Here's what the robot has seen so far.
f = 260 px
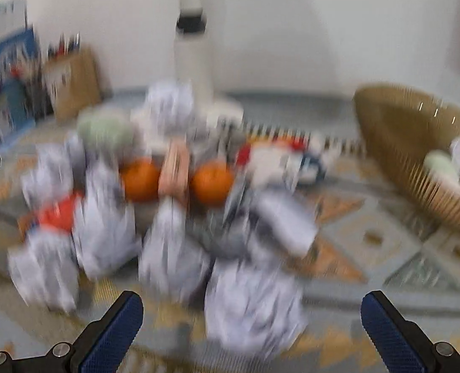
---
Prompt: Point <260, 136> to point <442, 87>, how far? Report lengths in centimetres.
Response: 29.0

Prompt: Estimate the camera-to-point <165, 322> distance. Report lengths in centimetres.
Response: 13.6

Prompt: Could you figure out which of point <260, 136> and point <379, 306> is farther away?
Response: point <260, 136>

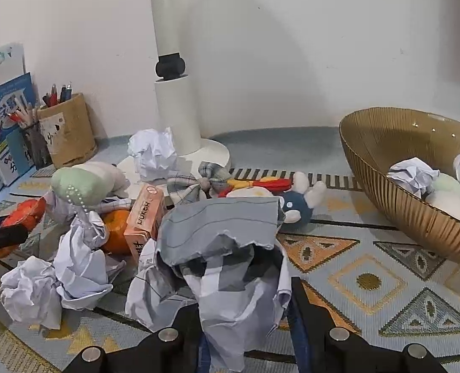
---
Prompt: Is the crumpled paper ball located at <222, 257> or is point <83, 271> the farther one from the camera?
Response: point <83, 271>

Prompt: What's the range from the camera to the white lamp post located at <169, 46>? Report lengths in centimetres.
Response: 27.1

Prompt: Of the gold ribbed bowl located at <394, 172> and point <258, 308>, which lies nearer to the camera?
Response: point <258, 308>

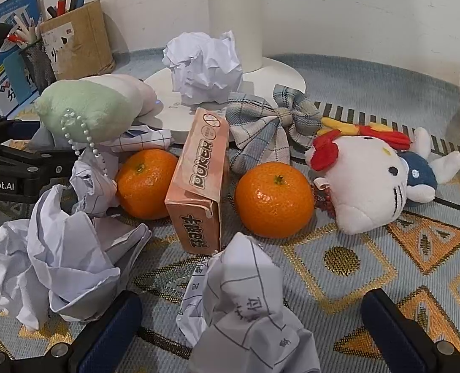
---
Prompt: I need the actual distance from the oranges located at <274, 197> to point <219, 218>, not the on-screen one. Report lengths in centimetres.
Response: 2.7

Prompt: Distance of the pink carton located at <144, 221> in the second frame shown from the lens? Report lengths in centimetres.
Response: 18.5

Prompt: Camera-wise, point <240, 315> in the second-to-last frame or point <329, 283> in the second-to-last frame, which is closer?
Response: point <240, 315> in the second-to-last frame

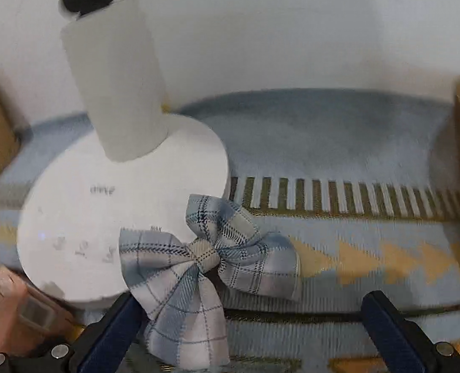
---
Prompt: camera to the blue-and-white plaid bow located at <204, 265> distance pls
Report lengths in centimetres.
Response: 10.5

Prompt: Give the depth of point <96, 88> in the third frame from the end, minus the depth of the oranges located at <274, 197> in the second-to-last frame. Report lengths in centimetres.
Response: 28.8

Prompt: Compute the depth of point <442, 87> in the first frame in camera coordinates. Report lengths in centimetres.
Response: 26.5

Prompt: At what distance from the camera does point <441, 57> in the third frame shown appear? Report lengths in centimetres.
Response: 19.1

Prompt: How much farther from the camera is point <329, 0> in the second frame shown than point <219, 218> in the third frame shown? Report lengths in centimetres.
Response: 13.7

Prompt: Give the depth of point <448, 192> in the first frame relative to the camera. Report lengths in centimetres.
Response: 14.1

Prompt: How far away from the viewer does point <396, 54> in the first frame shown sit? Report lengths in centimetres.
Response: 26.9

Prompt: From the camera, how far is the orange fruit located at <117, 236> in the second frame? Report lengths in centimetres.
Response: 19.5

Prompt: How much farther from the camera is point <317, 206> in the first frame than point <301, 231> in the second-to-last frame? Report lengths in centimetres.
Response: 7.4

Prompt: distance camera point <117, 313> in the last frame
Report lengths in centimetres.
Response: 8.6

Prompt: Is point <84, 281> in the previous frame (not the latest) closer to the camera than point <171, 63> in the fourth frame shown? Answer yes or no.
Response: yes

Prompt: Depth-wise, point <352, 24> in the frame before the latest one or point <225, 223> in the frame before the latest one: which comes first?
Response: point <225, 223> in the frame before the latest one

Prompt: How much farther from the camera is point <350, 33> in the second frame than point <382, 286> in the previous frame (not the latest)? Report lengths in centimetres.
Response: 16.0

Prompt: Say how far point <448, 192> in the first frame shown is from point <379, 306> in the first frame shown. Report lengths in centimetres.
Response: 12.7

